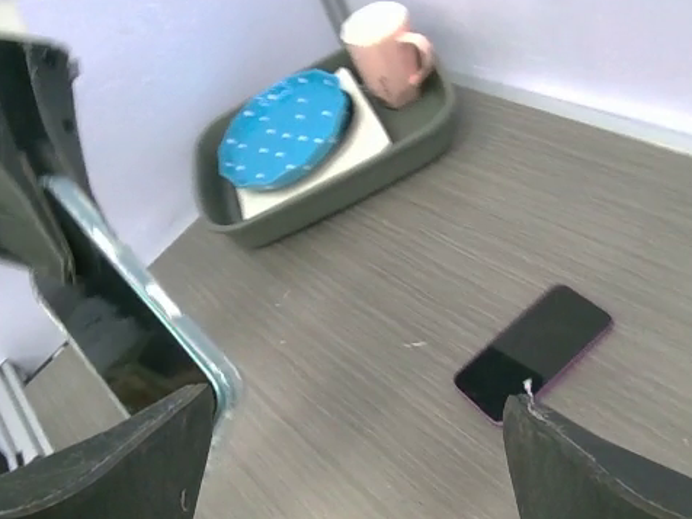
Q: In which lateral direction, left or right, does the phone sit relative to the gripper?
A: Right.
Q: Forward gap along the gripper's pointing direction between gripper tips and the phone, in cm?
A: 26.5 cm.
